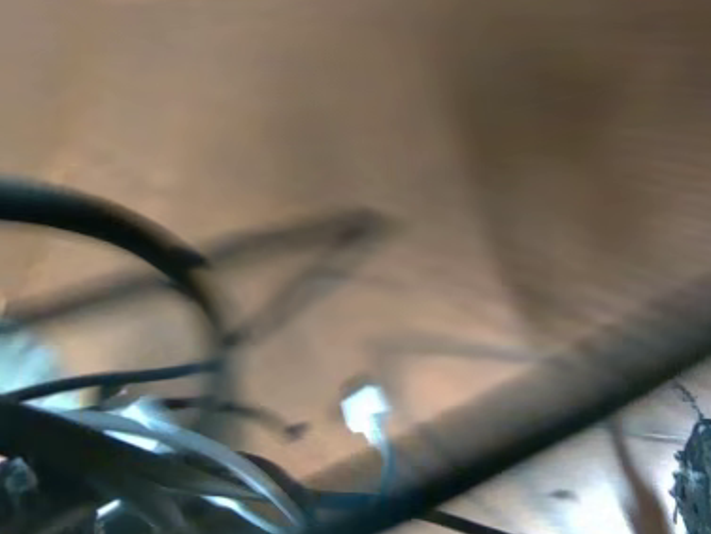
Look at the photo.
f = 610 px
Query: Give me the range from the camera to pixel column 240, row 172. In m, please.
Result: roughly 0.503 meters
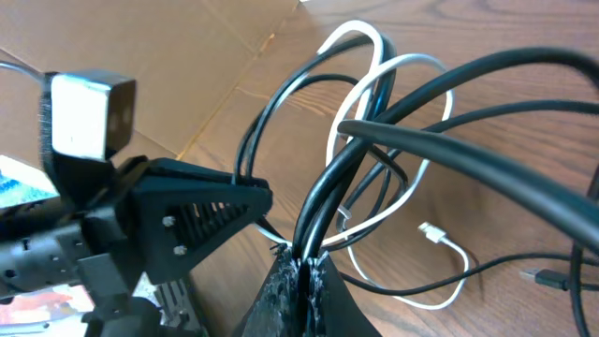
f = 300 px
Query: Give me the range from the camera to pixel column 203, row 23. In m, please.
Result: roughly 0.810 meters
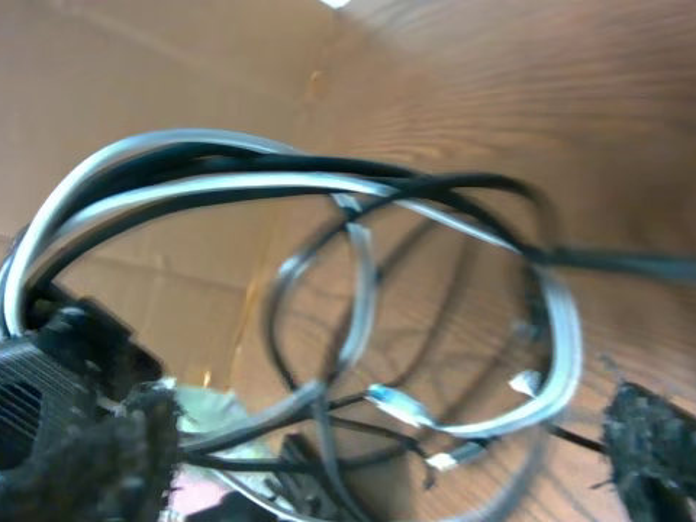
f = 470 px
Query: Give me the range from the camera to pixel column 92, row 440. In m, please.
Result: roughly 0.073 meters
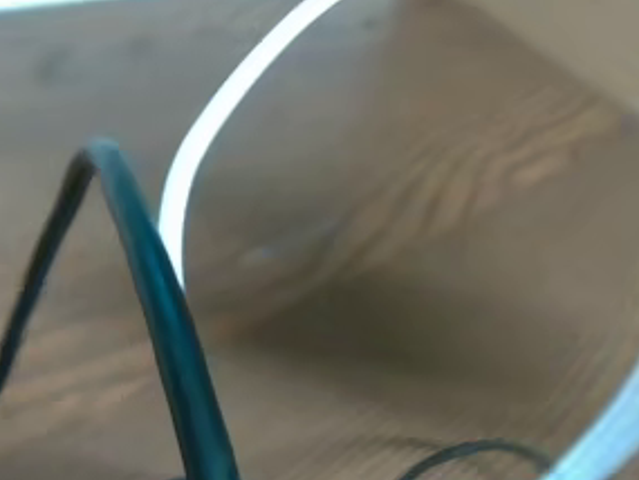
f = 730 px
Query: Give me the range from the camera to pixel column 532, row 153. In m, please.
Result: roughly 0.680 meters
